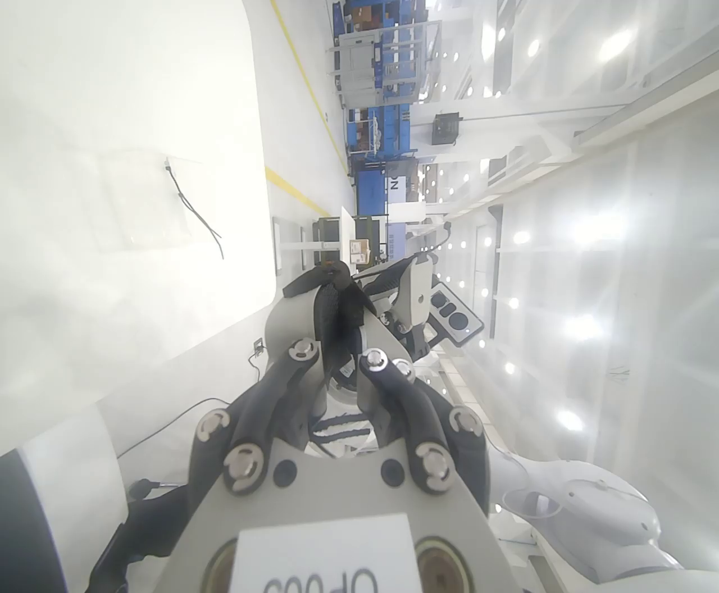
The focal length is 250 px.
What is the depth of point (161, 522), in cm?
56.2
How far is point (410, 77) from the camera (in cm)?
432.3
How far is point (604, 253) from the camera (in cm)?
372.5
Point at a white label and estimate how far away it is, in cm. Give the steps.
Pixel: (324, 555)
Edges: (234, 553), (414, 553)
Span in pixels = 414 - 234 = 180 px
Physical span ~ 3.4 cm
Depth = focal length * physical span / span in pixels = 250 * 3.4 / 180 = 4.7 cm
